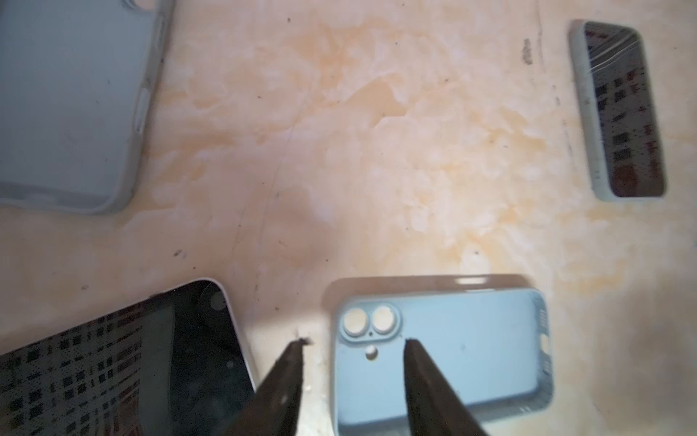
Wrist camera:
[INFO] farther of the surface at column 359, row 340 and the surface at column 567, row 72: the surface at column 567, row 72
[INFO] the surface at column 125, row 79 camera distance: 0.130 m
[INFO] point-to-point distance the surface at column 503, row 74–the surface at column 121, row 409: 0.303 m
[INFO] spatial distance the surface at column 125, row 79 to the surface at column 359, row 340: 0.186 m
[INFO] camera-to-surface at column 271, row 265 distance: 0.139 m
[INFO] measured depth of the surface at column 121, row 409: 0.109 m
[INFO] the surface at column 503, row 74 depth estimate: 0.196 m
